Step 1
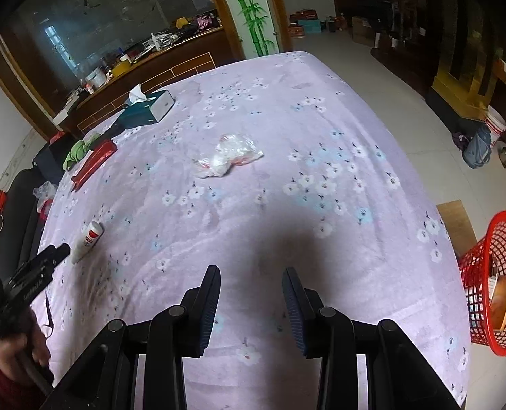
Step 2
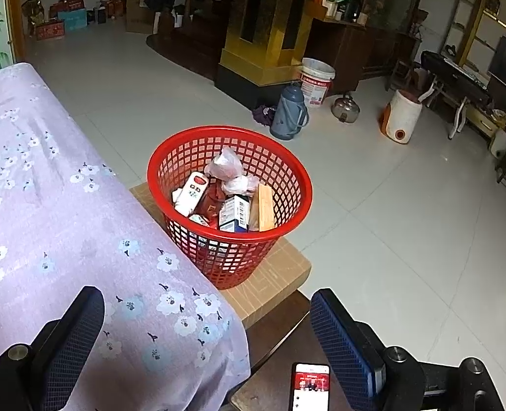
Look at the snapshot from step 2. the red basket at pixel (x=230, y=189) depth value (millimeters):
443
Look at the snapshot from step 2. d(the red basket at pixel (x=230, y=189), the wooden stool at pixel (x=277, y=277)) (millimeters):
175
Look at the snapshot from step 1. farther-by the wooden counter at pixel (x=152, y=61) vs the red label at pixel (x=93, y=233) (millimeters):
464
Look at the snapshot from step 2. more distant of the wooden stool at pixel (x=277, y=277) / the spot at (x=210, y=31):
spot at (x=210, y=31)
